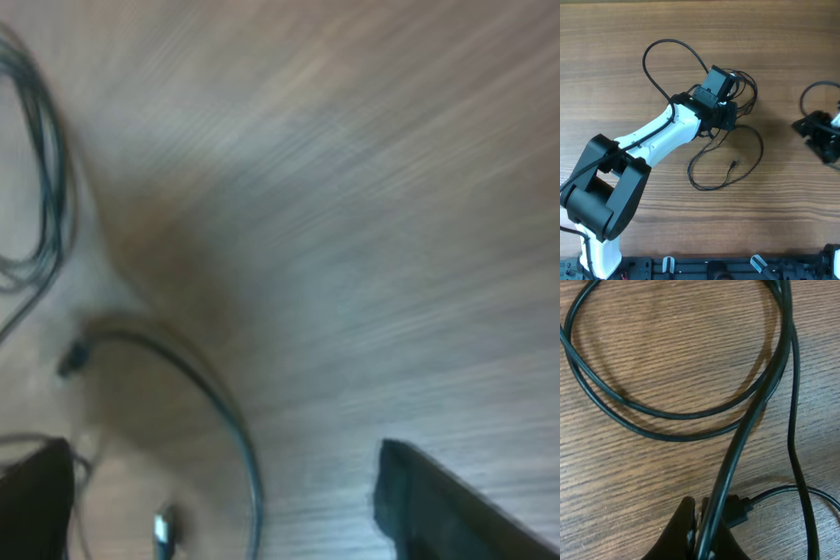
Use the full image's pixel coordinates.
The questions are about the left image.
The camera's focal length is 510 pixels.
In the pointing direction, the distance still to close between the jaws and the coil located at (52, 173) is 0.156 m.
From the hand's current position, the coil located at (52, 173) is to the left.
